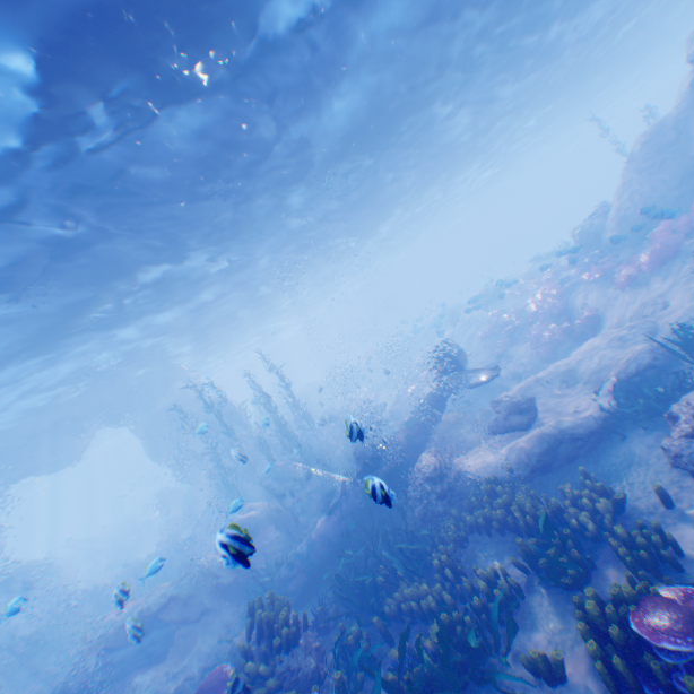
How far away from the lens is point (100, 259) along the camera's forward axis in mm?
12685

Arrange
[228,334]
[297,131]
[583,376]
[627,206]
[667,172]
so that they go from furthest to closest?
[228,334] > [627,206] > [667,172] > [297,131] > [583,376]

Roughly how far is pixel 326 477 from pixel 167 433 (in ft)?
64.1

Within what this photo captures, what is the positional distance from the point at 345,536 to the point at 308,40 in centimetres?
1392

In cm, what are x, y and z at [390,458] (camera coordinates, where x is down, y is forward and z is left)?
(378, 1236, -147)

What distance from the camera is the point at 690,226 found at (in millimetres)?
13550

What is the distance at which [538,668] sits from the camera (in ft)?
16.6

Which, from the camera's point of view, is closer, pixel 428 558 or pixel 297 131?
pixel 428 558

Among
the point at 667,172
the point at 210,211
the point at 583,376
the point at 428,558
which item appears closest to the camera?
the point at 428,558

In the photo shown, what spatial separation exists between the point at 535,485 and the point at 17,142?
13.9m

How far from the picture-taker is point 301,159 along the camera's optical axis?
1454 cm

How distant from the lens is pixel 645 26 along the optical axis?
2528 cm

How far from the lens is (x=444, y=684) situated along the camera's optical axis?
5523 millimetres

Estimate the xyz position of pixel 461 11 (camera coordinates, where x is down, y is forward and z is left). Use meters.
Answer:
(-11.23, 12.01, -3.83)

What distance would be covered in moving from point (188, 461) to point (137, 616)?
59.0 feet

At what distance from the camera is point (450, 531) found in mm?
8472

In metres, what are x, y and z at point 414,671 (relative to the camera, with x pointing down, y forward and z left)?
(5.16, 5.83, -1.06)

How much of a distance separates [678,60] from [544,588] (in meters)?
68.9

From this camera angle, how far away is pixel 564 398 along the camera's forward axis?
1134cm

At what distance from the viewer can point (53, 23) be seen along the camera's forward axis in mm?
5985

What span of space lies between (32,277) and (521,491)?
15.4 m

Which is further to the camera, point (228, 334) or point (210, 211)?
point (228, 334)

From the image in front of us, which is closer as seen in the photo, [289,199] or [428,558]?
[428,558]
